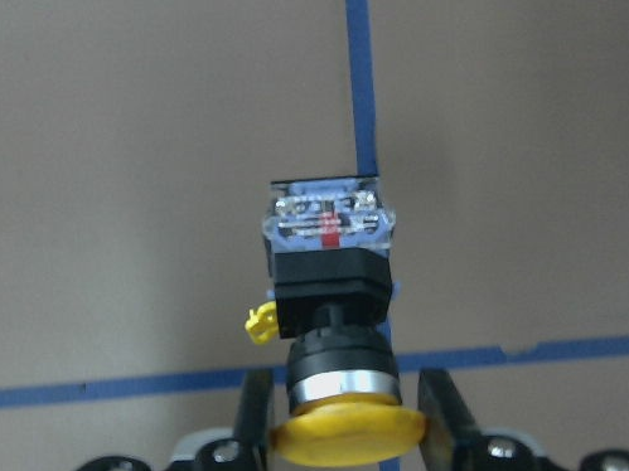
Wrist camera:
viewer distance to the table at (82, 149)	0.26 m
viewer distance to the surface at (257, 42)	0.27 m
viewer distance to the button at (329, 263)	0.15 m
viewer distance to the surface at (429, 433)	0.14 m
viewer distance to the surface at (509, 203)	0.26 m
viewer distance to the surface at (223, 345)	0.25 m
